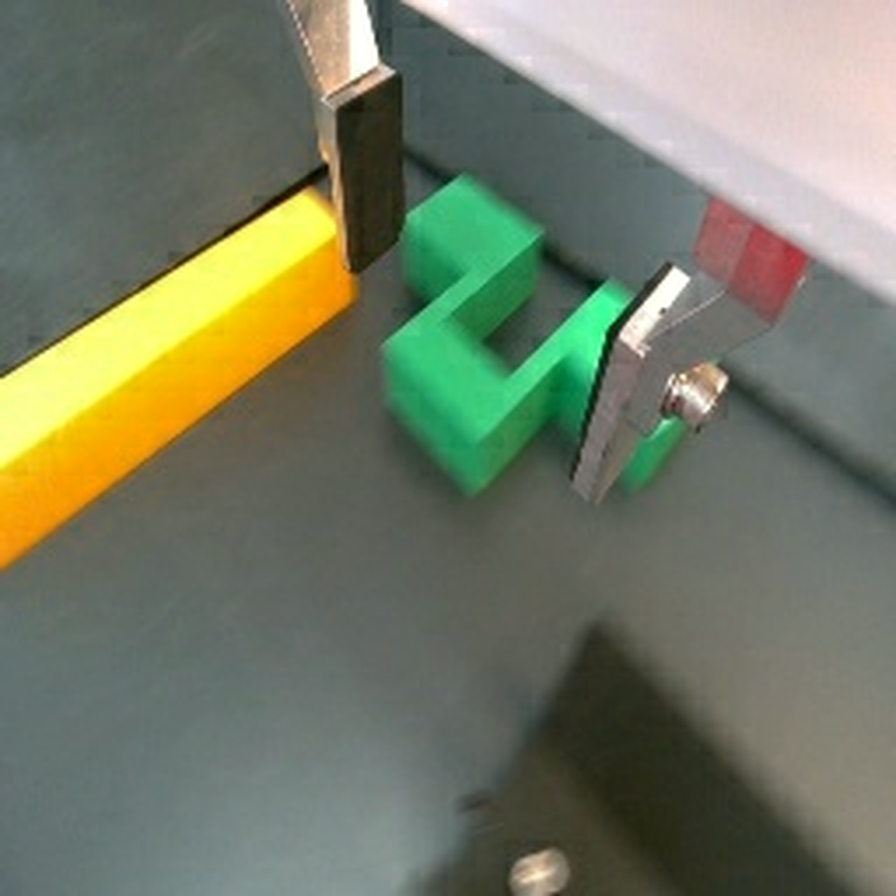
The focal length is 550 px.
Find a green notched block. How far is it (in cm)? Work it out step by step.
Location: (470, 257)
Edges: (414, 437), (537, 266)
Size in the image = sqrt((537 - 414)**2 + (437 - 266)**2) = 211 px
Real size ~ 10.4 cm
Distance from the camera = focal length * real size / size in the image = 550 * 10.4 / 211 = 27.1 cm
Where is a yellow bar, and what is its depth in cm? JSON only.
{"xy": [75, 418], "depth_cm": 22.4}
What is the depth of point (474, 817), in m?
0.185
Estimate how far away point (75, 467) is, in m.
0.234
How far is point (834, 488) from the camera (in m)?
0.249
